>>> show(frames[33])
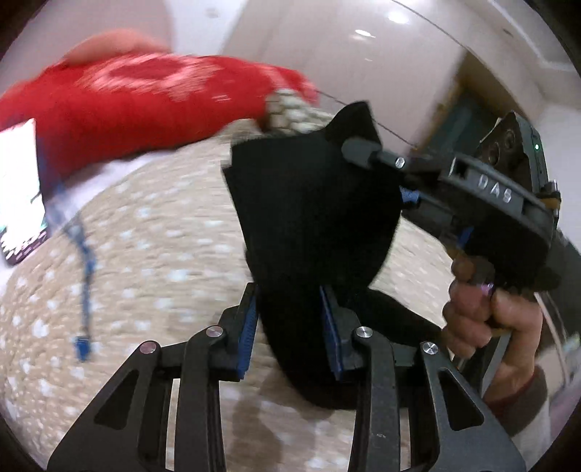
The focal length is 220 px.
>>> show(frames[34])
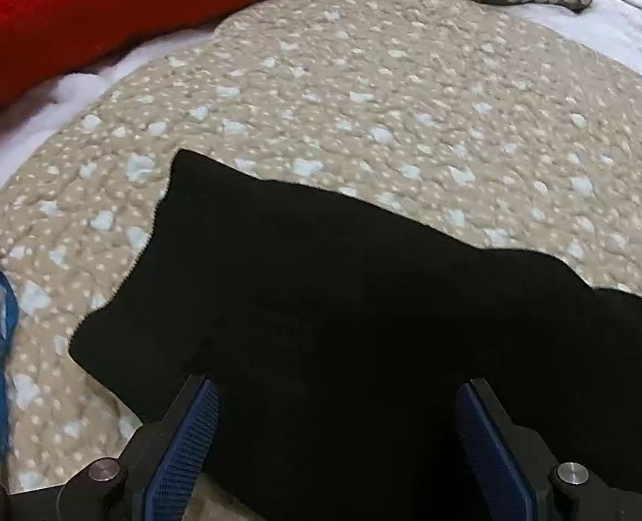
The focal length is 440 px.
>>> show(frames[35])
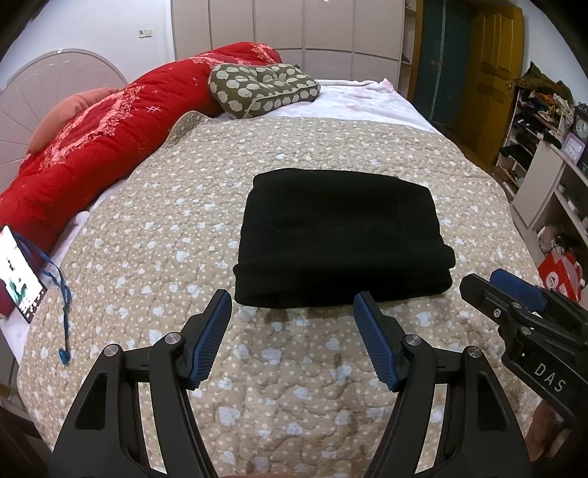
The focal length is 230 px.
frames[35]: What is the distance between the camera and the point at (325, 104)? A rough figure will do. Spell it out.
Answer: Six hundred eighty-five millimetres.
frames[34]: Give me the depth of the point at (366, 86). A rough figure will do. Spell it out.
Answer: Three hundred nine millimetres.
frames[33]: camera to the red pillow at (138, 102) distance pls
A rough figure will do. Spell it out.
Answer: Two hundred sixty-nine millimetres.
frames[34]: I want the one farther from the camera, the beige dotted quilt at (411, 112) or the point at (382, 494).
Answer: The beige dotted quilt at (411, 112).
